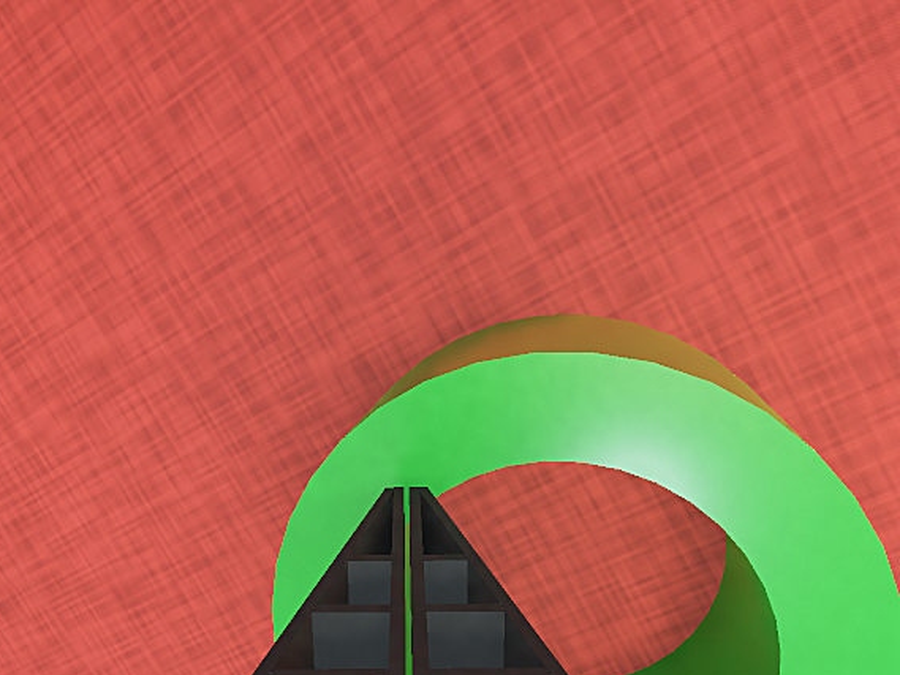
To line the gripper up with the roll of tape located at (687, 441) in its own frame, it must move 0.017 meters up.
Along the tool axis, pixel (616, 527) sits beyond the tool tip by 0.043 meters.
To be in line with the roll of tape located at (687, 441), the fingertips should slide 0.048 meters right.
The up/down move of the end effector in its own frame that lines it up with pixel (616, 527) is 0.022 meters down.
